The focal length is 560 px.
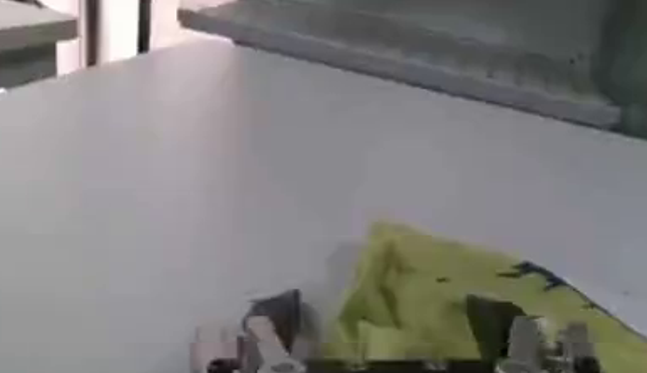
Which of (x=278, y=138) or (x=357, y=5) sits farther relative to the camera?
(x=357, y=5)

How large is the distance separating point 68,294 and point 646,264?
303 millimetres

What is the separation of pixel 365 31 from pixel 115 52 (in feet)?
3.71

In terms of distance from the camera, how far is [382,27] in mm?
1330

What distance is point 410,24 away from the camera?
1398 millimetres

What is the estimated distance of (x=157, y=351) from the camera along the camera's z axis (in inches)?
7.92

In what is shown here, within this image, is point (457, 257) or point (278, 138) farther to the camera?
point (278, 138)

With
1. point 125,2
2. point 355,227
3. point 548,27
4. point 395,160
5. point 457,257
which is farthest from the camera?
point 125,2

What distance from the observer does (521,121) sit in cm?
55.5

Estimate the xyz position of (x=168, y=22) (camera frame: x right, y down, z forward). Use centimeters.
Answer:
(-48.4, -51.6, 176.1)

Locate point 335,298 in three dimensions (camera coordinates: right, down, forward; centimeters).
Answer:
(0.5, 4.9, 24.4)

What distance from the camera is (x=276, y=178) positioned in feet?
1.13

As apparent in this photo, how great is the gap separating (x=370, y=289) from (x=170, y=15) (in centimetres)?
170.0

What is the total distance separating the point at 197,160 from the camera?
0.35 m

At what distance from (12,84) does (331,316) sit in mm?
536

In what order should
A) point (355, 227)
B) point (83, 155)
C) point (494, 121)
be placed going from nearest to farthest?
point (355, 227) < point (83, 155) < point (494, 121)

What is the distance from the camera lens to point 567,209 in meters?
0.37

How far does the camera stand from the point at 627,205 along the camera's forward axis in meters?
0.39

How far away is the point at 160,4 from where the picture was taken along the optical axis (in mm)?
1753

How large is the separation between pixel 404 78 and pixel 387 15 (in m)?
0.41

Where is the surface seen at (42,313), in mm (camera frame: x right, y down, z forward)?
(-103, 47, 209)

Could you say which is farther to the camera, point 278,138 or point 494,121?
point 494,121

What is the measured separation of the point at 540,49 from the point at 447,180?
109.7 cm
